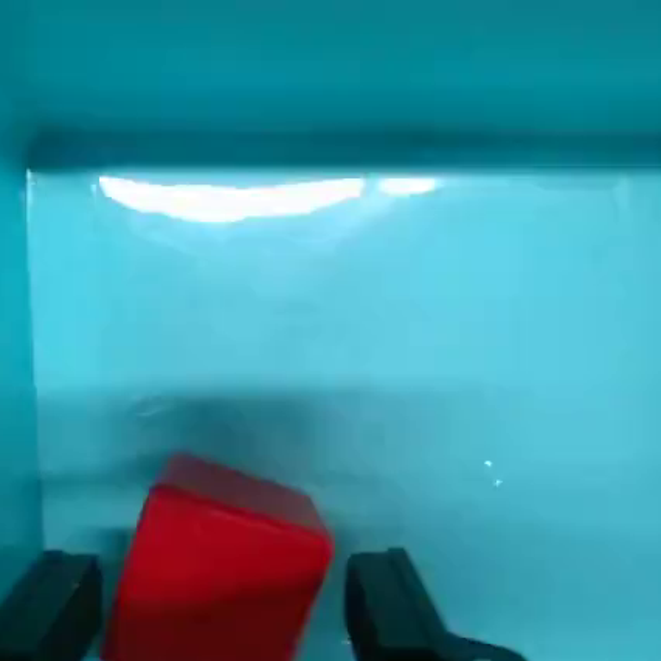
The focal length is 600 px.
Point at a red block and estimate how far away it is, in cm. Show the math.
Location: (231, 553)
Edges: (128, 553), (308, 611)
Apparent span = √((308 − 128)² + (611 − 553)²) = 189 px
Real span ≈ 4.7 cm
Depth = focal length × real span ÷ apparent span = 600 × 4.7 ÷ 189 = 14.9 cm
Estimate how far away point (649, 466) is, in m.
0.202
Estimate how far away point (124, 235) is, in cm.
18.9
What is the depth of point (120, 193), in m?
0.187
